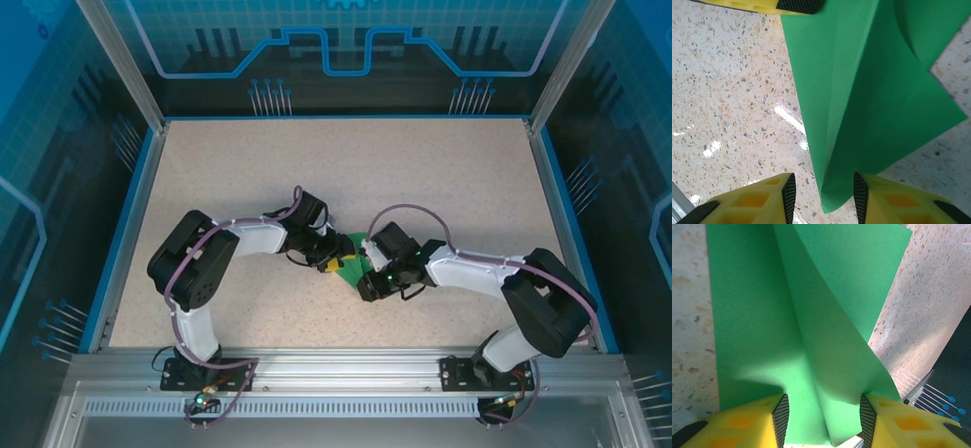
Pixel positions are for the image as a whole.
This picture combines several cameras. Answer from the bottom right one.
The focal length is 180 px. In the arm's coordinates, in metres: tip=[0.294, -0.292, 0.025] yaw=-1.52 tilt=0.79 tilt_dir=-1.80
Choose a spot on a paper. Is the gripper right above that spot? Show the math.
Paper: at (765, 317)
Spot straight below the gripper: (807, 386)
Gap right in the image ≈ -0.013 m
Gap up in the image ≈ 0.050 m
Image right, in the arm's axes = (cos(yaw), sin(yaw)) = (cos(-1.52), sin(-1.52)) = (0.051, -0.999)
Image up, in the arm's axes = (-sin(yaw), cos(yaw)) = (0.999, 0.051)
Move = gap right × image right + gap up × image up = -0.013 × (0.051, -0.999) + 0.050 × (0.999, 0.051) = (0.049, 0.016) m
Target = tip + move = (0.294, -0.292) + (0.049, 0.016) = (0.343, -0.276) m
Distance to move = √(0.049² + 0.016²) = 0.052 m
Lined up (within 0.02 m)? 0.052 ≥ 0.02, so no
